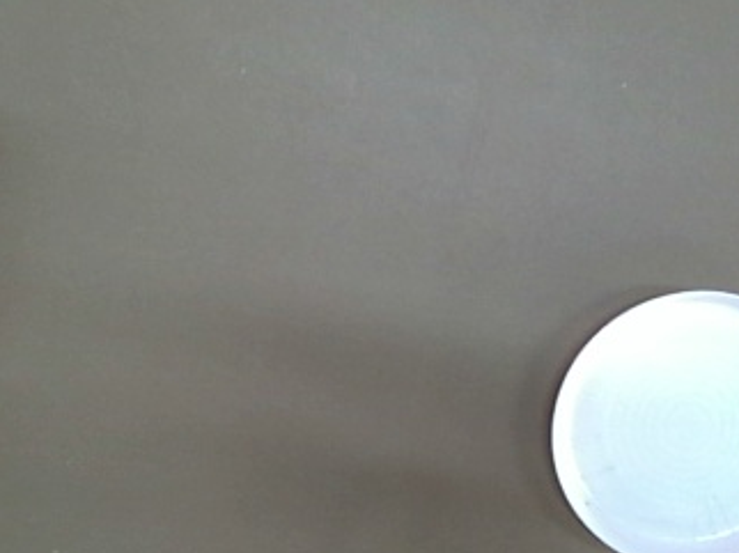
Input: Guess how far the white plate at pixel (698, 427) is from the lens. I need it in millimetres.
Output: The camera is separated from the white plate at pixel (698, 427) by 575 mm.
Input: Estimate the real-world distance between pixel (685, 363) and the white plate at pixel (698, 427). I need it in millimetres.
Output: A string stretched from pixel (685, 363) to the white plate at pixel (698, 427) would measure 45 mm.
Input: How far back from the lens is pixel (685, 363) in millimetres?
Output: The distance between the lens and pixel (685, 363) is 572 mm.
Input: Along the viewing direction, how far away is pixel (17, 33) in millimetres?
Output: The distance from the camera to pixel (17, 33) is 586 mm.
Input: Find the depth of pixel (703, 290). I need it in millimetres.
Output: The estimated depth of pixel (703, 290) from the camera is 563 mm.
